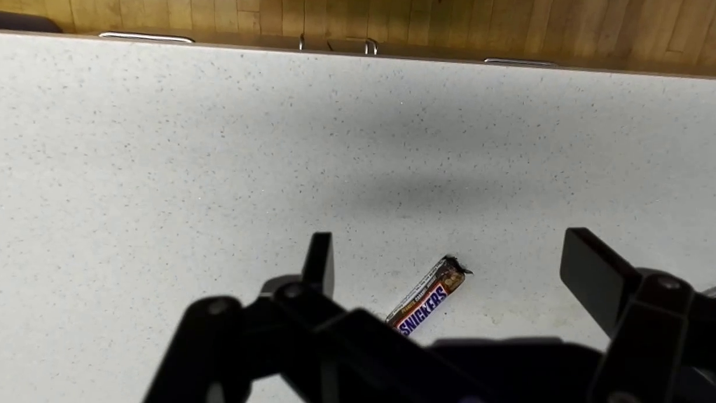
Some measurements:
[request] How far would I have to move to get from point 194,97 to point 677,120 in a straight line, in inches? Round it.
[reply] Roughly 19 inches
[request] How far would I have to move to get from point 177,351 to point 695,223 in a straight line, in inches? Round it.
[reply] Roughly 24 inches
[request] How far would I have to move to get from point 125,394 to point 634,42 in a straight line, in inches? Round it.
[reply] Roughly 60 inches
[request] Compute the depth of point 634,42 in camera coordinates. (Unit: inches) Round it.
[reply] Roughly 50 inches
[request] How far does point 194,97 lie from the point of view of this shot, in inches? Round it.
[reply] Roughly 15 inches
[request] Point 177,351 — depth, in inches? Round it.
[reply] Roughly 4 inches
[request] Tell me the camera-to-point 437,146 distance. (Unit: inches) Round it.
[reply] Roughly 17 inches
